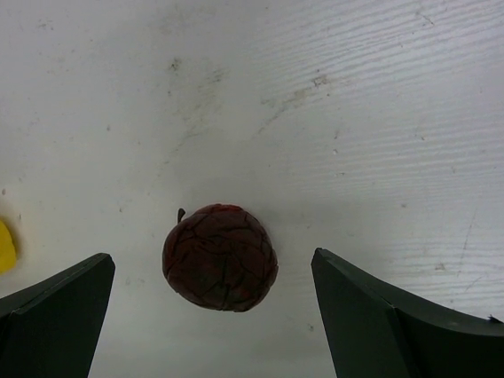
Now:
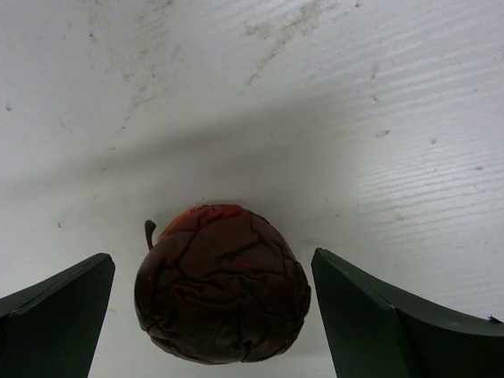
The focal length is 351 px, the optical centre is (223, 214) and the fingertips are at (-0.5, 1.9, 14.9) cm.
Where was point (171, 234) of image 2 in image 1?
[194, 215]
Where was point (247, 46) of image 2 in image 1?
[260, 110]
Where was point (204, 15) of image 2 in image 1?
[238, 89]
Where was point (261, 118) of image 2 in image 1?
[263, 154]
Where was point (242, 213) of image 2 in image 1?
[241, 211]
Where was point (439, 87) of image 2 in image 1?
[376, 149]
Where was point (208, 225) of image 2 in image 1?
[217, 212]
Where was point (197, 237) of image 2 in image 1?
[209, 216]
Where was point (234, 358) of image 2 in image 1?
[218, 296]
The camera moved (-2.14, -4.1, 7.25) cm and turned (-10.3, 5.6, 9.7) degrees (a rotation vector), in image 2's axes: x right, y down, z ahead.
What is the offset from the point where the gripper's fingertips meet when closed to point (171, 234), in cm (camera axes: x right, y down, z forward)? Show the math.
In image 1: (194, 215)
Lens distortion: small
Corrected for the turn = (194, 215) rotated by (10.3, -5.6, -9.7) degrees = (154, 159)
Shift in y = 159 − 234 = -75 px
Pixels from centre = 159 − 214 = -55 px
Depth = (focal length × move down − pixels from centre × move ahead) / shift = (351 × (-4.1) − (-55) × 7.25) / (-75) = (-1439.1 − (-398.75)) / (-75) = -1040.35 / (-75) = 13.9 cm
Right of the camera = (x − centre x) × depth / focal length = (171 − 223) × 13.9 / 351 = -2.1 cm
Down from the camera = (y − centre y) × depth / focal length = (234 − 214) × 13.9 / 351 = 0.8 cm
From the fingertips = (right, down, depth) − fingertips = (-2.1, 0.8, 13.9) − (-0.5, 1.9, 14.9) = (-1.6, -1.1, -1.0) cm
Would the fingertips close on that exact spot? maybe
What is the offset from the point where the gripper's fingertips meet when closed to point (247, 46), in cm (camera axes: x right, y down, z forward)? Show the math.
In image 1: (260, 110)
Lens distortion: small
Corrected for the turn = (260, 110) rotated by (10.3, -5.6, -9.7) degrees = (202, 35)
Shift in x = 202 − 247 = -45 px
Pixels from centre = 202 − 223 = -21 px
Depth = (focal length × move right − pixels from centre × move ahead) / shift = (351 × (-2.14) − (-21) × 7.25) / (-45) = (-751.14 − (-152.25)) / (-45) = -598.89 / (-45) = 13.3 cm
Right of the camera = (x − centre x) × depth / focal length = (247 − 223) × 13.3 / 351 = 0.9 cm
Down from the camera = (y − centre y) × depth / focal length = (46 − 214) × 13.3 / 351 = -6.4 cm
From the fingertips = (right, down, depth) − fingertips = (0.9, -6.4, 13.3) − (-0.5, 1.9, 14.9) = (1.4, -8.3, -1.6) cm
Would the fingertips close on that exact spot? no
